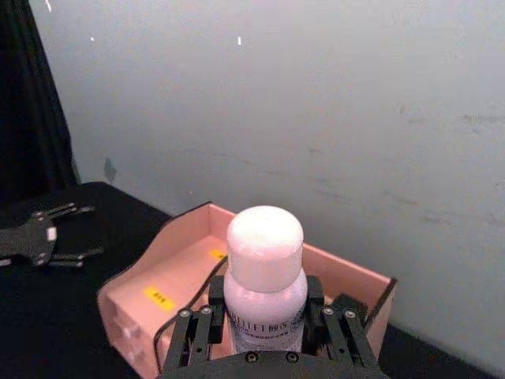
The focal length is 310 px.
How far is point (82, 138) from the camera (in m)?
0.897
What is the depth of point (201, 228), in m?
0.471
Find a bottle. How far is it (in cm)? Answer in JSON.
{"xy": [265, 279], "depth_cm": 12.6}
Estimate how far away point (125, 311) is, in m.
0.347
